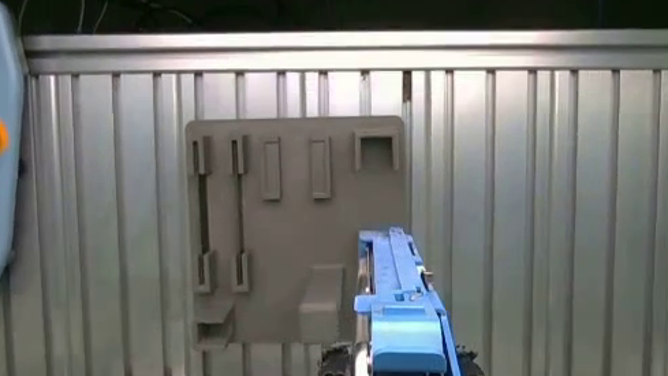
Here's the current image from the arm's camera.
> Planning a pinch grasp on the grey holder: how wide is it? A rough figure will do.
202 millimetres
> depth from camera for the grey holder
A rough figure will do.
510 millimetres
